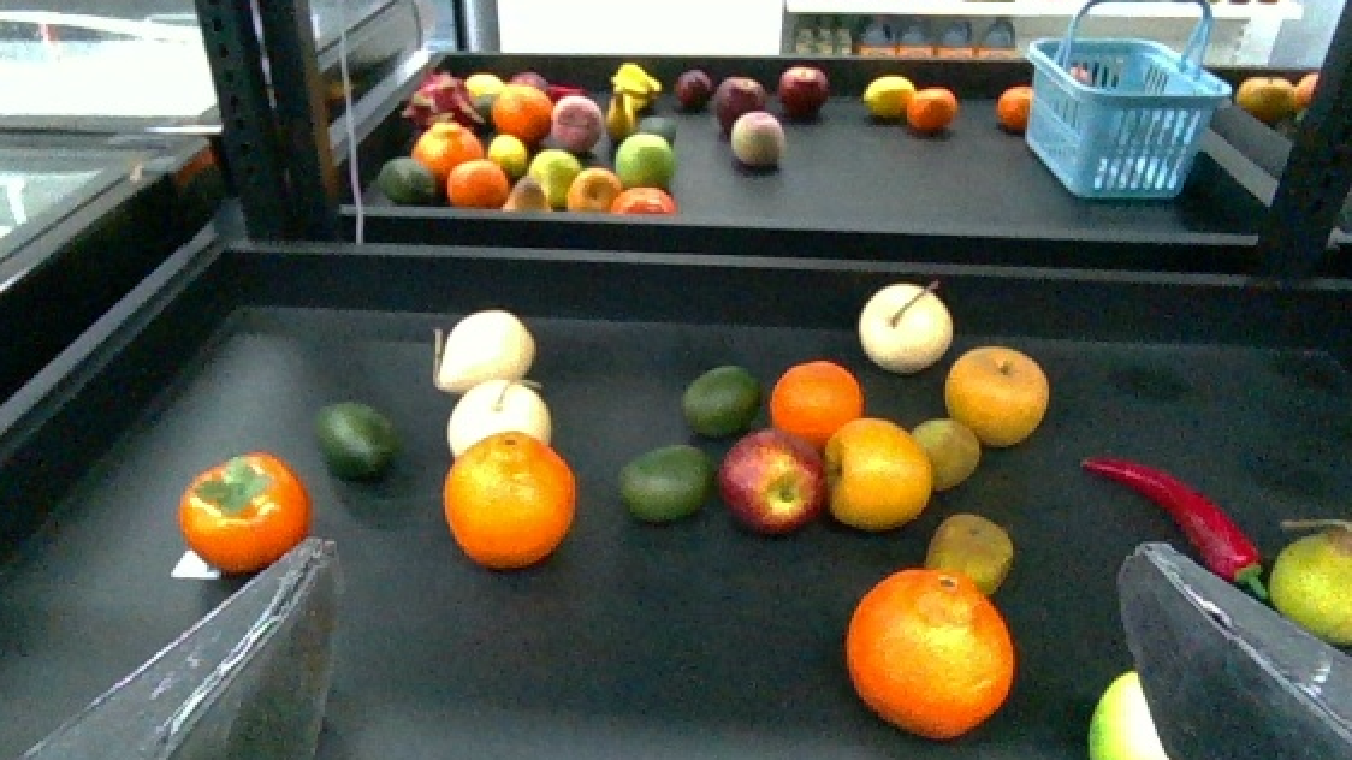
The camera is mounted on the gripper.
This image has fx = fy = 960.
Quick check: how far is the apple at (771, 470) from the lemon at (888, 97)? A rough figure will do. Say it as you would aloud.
one hundred sixteen centimetres

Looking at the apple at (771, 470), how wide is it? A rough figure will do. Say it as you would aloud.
eight centimetres

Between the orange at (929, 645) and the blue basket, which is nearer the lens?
the orange

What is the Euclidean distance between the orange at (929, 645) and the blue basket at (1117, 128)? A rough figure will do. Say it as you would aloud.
one hundred seven centimetres

